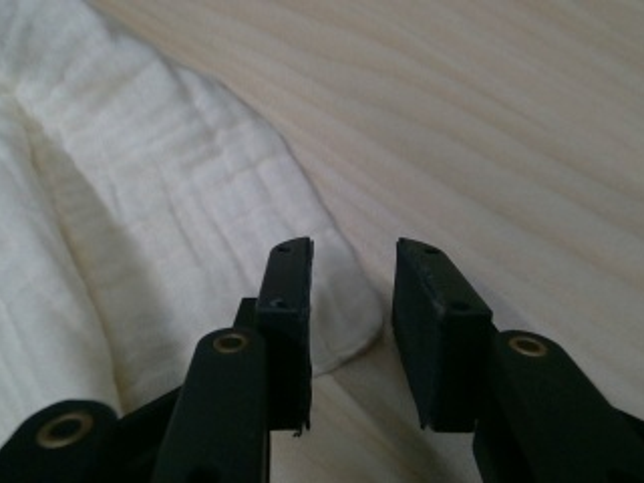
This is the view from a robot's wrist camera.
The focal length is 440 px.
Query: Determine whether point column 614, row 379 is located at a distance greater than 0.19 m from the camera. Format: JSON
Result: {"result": false}
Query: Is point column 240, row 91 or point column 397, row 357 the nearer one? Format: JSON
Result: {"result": "point column 397, row 357"}
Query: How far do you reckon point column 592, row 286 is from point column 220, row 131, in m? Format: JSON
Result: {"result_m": 0.118}
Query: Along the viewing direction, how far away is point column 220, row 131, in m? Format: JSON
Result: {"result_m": 0.141}
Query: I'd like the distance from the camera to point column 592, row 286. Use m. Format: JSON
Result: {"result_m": 0.118}
